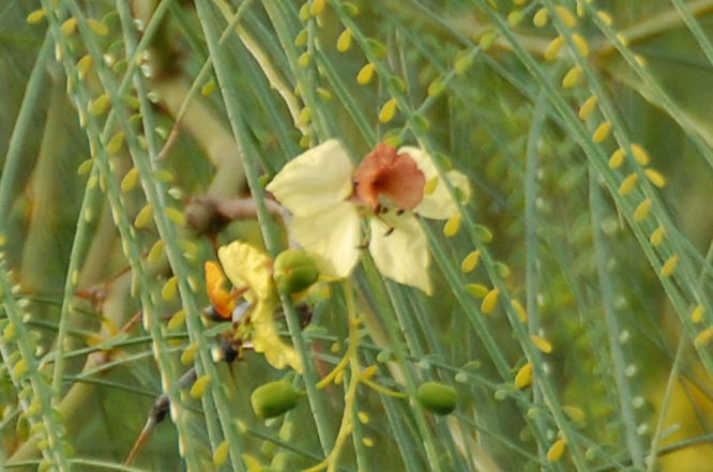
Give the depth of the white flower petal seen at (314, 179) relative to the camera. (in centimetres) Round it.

Approximately 33 cm.

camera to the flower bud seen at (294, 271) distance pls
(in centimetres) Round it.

31 cm from the camera.

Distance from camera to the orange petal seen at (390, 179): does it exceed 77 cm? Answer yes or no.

No

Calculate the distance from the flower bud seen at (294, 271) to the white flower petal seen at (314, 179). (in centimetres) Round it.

Best guess: 2 cm.

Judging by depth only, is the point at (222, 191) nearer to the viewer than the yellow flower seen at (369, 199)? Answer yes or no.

No

